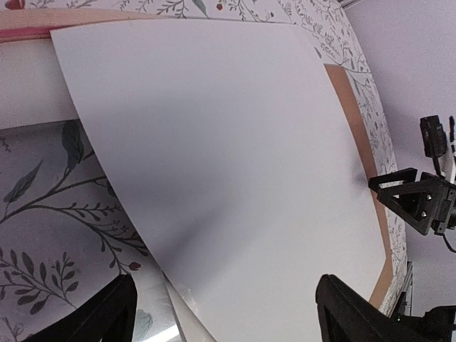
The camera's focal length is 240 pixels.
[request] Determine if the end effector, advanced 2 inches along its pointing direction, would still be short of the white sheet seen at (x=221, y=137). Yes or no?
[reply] Yes.
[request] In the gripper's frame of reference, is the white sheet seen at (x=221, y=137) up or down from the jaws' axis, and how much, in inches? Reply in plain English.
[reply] Looks like 1.4 inches up.
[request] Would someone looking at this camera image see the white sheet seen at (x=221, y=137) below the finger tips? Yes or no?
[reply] No.
